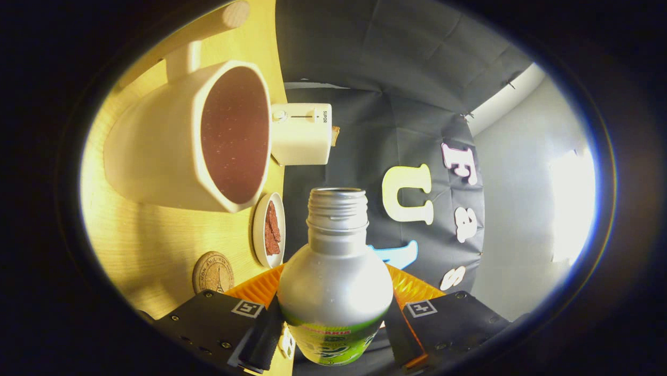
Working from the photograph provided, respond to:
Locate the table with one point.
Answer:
[144, 246]

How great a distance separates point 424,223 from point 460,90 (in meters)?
1.133

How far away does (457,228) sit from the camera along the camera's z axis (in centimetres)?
81.7

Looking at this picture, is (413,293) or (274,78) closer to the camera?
(413,293)

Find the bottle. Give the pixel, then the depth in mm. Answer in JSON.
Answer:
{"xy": [334, 284], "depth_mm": 70}

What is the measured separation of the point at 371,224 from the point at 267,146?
2.278ft

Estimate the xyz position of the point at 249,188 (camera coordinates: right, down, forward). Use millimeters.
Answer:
(-46, 0, 88)

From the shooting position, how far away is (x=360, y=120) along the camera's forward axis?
2.800ft

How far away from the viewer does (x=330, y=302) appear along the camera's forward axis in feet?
0.210

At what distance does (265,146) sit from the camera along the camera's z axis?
0.098 metres

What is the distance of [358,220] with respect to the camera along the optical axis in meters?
0.081

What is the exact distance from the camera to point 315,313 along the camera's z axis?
0.206 feet

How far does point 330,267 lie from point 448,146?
1.205m

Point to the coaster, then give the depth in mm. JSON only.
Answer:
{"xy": [213, 272], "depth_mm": 136}

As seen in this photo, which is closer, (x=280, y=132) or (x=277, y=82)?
(x=280, y=132)

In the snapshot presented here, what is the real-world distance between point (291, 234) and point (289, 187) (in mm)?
219

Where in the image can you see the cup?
(203,139)

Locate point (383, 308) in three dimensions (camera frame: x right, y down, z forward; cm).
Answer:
(2.6, 7.2, 6.8)

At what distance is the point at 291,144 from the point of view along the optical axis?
1.267 feet

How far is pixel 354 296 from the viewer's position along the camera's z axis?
0.217 feet

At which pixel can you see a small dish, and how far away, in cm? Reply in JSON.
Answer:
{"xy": [259, 230], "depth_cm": 28.1}

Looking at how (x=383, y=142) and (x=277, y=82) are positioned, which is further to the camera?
(x=383, y=142)
